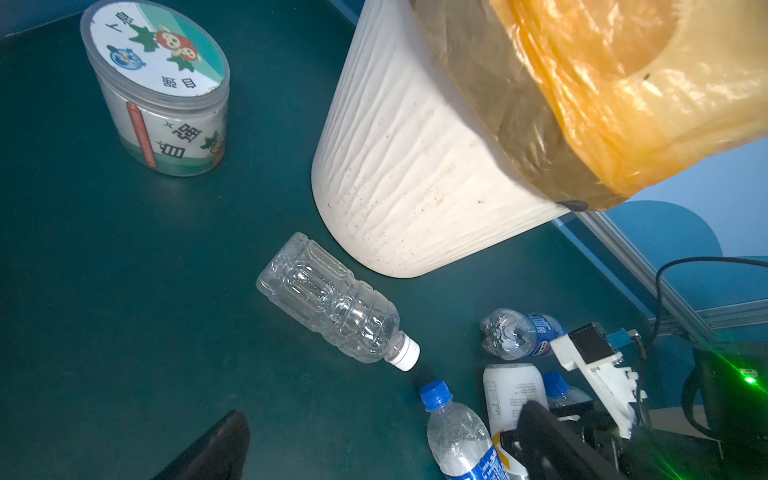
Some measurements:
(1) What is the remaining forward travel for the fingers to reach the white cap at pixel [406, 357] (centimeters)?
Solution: 13 cm from the fingertips.
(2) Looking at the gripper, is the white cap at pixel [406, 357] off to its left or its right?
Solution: I'm going with right.
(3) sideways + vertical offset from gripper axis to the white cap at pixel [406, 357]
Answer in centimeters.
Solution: It's 3 cm right and 11 cm down.
